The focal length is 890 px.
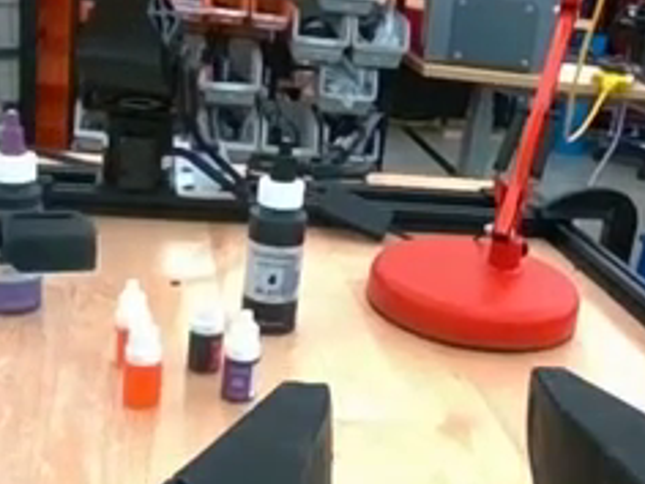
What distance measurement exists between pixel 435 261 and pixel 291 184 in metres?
0.152

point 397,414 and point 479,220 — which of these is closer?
point 397,414

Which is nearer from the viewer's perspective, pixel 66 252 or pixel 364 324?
pixel 66 252

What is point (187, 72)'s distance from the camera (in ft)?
2.325

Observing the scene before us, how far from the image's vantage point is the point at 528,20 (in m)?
2.414

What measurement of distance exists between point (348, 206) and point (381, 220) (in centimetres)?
3.2

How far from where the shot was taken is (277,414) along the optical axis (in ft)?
0.291

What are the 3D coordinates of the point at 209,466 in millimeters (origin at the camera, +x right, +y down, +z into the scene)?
(-10, 19, 76)

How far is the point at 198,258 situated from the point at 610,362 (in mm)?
300

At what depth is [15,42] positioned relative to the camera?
2.835 metres

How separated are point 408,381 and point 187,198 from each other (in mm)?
296

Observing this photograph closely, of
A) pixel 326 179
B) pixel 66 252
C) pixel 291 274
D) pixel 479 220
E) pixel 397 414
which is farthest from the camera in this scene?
pixel 326 179

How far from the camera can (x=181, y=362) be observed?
1.637ft

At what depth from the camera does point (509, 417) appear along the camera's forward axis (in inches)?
18.83

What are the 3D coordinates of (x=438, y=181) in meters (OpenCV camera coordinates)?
(0.117, -0.060, 0.881)

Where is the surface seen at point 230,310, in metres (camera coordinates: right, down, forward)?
(-0.059, 0.044, 0.571)

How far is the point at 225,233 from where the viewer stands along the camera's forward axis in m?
0.715

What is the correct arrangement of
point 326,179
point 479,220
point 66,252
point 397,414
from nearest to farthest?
point 66,252, point 397,414, point 479,220, point 326,179

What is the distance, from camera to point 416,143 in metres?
2.997

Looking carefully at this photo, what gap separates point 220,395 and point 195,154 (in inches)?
13.47

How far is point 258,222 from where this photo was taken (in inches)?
20.73

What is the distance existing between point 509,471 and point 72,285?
0.309m

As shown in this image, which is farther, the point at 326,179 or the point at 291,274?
the point at 326,179
